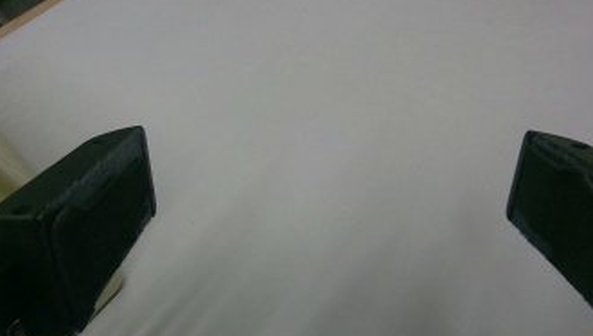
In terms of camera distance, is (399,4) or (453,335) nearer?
(453,335)

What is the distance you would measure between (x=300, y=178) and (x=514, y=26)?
5.21 inches

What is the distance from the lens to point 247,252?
0.148 metres

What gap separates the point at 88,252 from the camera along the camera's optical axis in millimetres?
71

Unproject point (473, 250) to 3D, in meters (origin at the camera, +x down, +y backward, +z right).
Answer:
(0.027, -0.127, 0.058)

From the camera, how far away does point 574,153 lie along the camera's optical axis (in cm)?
7.6

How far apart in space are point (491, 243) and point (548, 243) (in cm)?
4.8

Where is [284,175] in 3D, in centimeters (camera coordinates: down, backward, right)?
(0.3, -16.7, -0.5)

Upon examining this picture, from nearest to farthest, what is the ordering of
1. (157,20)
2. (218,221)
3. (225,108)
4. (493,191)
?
(493,191) → (218,221) → (225,108) → (157,20)

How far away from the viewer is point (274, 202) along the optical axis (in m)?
0.159

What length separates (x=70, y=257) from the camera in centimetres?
6.6

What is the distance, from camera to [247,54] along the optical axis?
0.762 feet

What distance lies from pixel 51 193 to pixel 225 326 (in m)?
0.084

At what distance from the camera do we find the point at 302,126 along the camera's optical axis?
0.182 m

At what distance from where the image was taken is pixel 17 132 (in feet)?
0.791

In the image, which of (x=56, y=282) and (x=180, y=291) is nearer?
(x=56, y=282)

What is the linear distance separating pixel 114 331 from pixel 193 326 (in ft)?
0.101

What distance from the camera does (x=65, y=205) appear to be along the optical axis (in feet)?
0.213

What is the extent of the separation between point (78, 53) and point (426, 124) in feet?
0.856

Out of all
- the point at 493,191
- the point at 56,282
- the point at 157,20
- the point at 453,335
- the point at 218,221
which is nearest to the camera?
the point at 56,282

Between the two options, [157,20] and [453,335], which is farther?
[157,20]

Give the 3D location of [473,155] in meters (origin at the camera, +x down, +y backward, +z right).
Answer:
(-0.005, -0.149, 0.068)

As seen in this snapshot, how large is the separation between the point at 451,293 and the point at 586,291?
0.168ft
